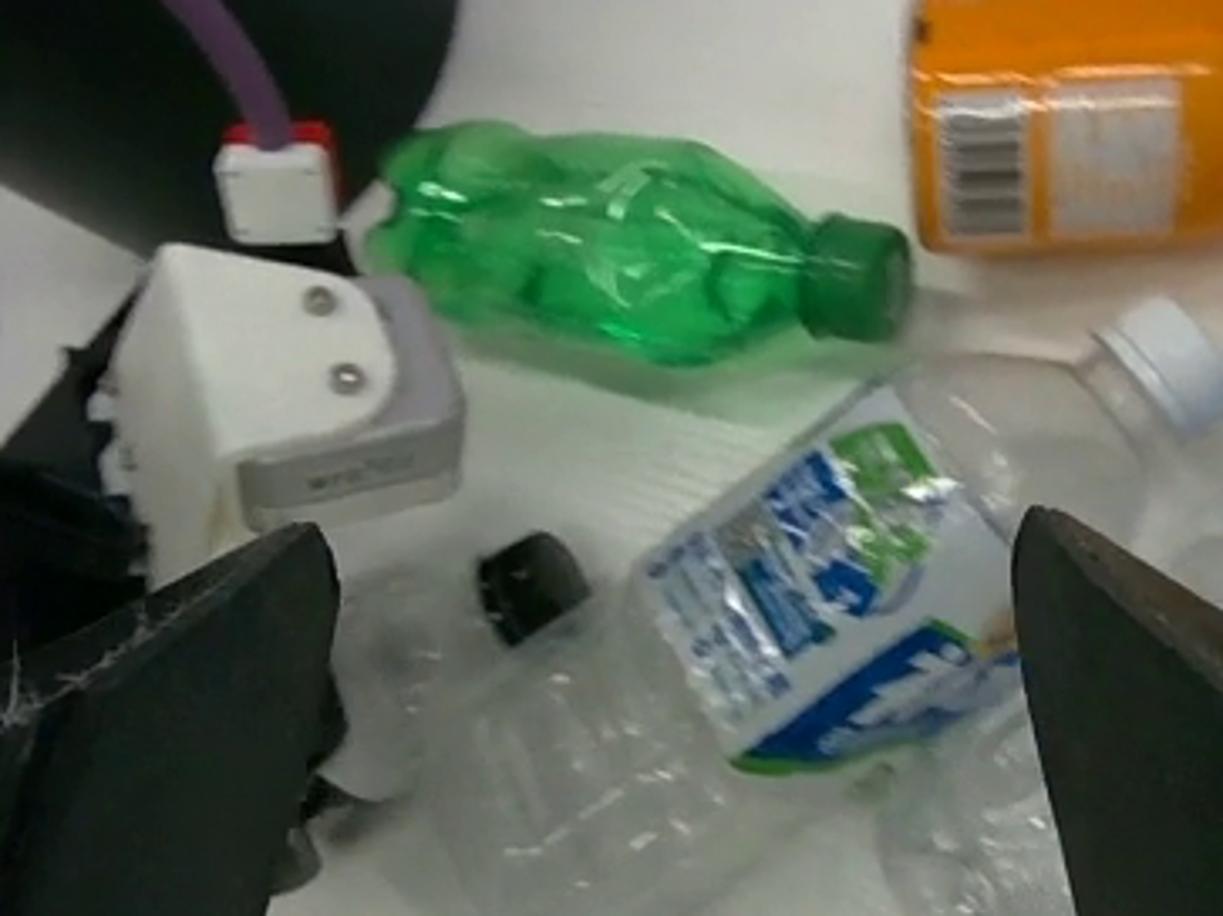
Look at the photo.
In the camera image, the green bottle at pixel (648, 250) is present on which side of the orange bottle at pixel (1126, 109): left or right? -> Left
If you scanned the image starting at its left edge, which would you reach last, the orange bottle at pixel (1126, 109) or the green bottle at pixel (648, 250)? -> The orange bottle
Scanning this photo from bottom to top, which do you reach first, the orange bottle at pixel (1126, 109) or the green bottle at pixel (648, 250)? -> The green bottle
